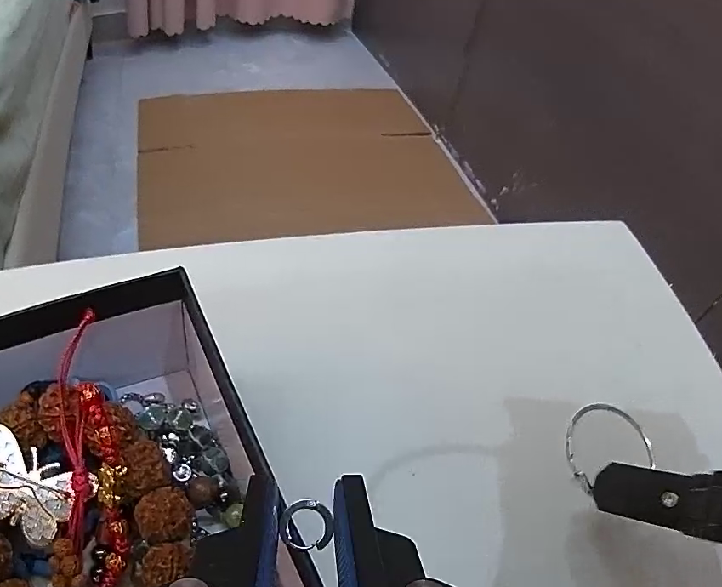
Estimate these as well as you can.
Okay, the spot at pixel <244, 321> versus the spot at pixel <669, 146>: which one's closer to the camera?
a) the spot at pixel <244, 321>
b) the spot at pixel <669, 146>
a
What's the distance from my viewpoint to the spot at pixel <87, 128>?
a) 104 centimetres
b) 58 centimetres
a
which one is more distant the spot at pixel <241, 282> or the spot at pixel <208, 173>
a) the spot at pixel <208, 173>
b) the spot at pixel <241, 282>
a
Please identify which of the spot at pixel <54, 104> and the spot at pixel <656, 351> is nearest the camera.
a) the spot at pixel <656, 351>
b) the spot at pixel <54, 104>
a
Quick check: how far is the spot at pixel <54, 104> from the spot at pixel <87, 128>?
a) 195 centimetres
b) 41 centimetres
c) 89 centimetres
b
